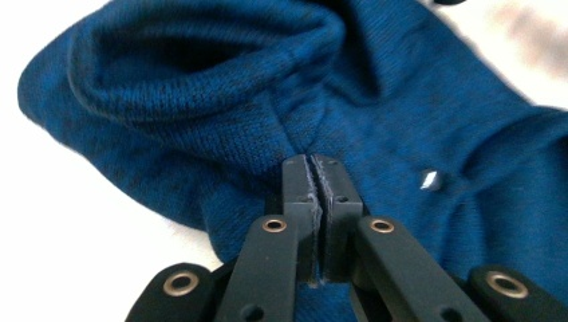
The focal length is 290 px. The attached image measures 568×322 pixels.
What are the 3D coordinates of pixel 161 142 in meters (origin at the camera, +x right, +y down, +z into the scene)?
(-0.040, -0.006, 0.094)

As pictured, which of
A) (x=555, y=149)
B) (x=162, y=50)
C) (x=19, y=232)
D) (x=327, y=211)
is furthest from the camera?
(x=555, y=149)

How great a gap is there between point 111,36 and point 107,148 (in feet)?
0.131

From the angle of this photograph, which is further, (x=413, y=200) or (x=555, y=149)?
(x=555, y=149)

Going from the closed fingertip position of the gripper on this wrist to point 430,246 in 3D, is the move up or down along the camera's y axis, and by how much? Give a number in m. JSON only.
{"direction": "down", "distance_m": 0.028}

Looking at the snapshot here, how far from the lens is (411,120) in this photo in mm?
160

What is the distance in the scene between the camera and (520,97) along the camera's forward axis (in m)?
0.182

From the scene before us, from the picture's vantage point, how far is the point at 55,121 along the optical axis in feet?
0.350

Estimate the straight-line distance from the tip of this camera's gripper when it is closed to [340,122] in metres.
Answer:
0.032

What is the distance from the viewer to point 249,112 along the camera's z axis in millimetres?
95

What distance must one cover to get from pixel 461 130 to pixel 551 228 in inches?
2.49

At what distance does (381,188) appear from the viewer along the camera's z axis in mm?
126

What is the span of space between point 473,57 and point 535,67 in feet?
0.197

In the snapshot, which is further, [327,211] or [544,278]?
[544,278]

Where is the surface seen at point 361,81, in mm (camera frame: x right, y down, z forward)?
(40, -42, 152)

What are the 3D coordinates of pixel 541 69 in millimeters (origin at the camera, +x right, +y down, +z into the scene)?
(182, -65, 204)

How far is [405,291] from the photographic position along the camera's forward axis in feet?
0.168

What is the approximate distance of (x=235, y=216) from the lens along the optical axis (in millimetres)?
98

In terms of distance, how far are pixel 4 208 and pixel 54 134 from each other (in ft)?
0.165

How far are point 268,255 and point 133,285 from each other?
3.94 inches

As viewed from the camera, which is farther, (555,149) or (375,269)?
(555,149)

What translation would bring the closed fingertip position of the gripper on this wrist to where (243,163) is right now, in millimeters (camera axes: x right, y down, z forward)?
(-23, -7, -18)

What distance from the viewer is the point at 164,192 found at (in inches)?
4.38

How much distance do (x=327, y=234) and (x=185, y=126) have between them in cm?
5.5

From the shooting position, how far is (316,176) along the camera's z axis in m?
0.091

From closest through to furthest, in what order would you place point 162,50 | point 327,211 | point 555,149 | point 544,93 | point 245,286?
1. point 245,286
2. point 327,211
3. point 162,50
4. point 555,149
5. point 544,93

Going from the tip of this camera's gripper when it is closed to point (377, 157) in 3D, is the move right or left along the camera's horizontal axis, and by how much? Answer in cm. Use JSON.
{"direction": "right", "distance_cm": 3.4}
